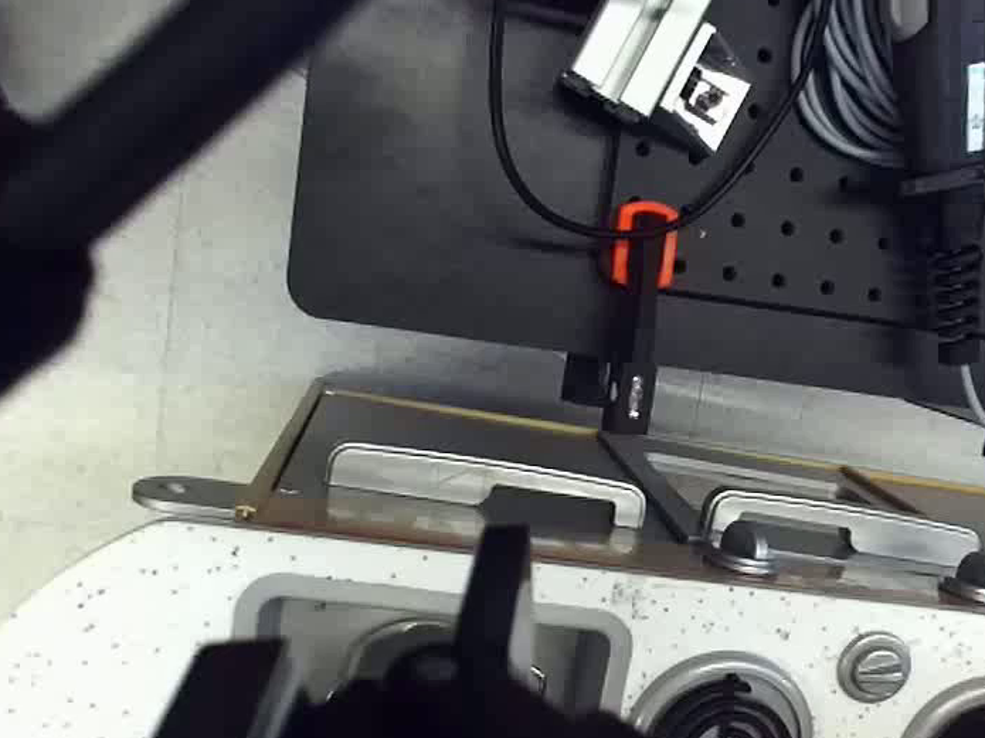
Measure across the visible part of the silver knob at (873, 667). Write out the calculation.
True size ≈ 5.3 cm
Edges: (838, 667), (910, 667)
Size in the image = 910 - 838 = 72 px
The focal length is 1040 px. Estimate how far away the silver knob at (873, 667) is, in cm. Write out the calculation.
Depth = focal length × true size / size in the image = 1040 × 5.3 / 72 = 76.6 cm
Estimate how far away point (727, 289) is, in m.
0.57
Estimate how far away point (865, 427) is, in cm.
128.5
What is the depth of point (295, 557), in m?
0.64
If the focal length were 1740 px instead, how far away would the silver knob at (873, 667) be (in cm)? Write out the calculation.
Depth = focal length × true size / size in the image = 1740 × 5.3 / 72 = 128.1 cm
